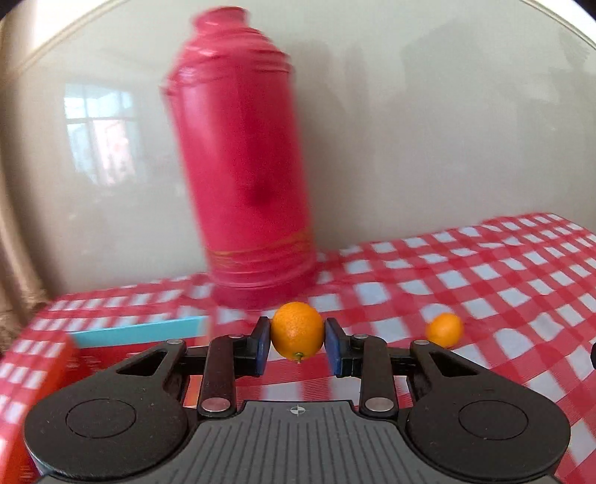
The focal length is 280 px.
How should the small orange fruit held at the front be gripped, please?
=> Gently, to avoid squashing it
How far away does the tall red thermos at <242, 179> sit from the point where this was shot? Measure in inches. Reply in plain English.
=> Along the camera's viewing axis, the tall red thermos at <242, 179> is 10 inches out.
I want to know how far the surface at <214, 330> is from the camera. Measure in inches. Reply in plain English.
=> The camera sees the surface at <214, 330> at a depth of 11 inches.
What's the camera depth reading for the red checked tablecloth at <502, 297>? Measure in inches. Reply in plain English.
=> Along the camera's viewing axis, the red checked tablecloth at <502, 297> is 10 inches out.
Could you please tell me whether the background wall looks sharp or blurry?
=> Somewhat blurry
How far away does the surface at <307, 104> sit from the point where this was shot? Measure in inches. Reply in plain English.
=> Seen from the camera, the surface at <307, 104> lies at a depth of 14 inches.
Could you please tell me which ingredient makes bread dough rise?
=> Yeast
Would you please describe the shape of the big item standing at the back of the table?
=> It is a tall, roughly cylindrical shape that narrows towards the top.
